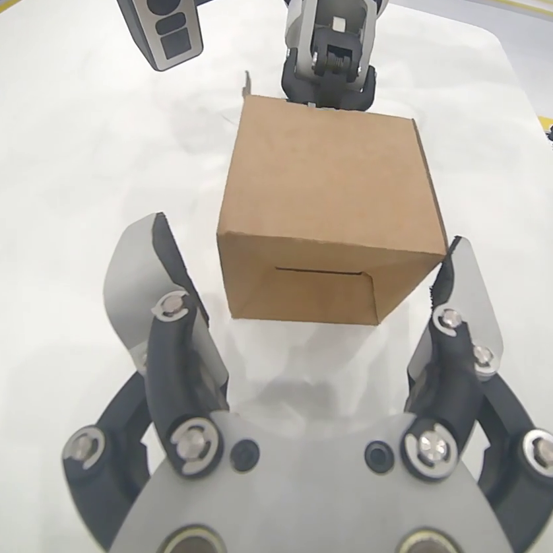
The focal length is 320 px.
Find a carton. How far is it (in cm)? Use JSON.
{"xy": [327, 191], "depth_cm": 11.5}
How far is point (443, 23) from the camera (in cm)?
45.1
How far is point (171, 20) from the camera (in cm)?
16.1
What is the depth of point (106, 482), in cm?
6.1
